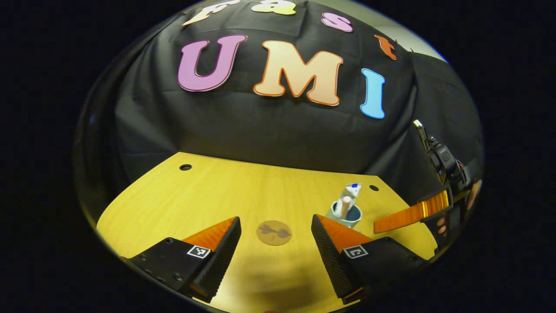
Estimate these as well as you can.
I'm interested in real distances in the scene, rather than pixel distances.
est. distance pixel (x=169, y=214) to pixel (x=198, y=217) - 9 cm
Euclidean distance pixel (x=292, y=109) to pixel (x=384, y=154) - 60 cm
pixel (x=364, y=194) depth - 50 cm
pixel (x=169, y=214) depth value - 25 cm
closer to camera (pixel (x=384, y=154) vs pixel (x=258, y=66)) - pixel (x=258, y=66)
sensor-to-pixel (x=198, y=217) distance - 28 cm
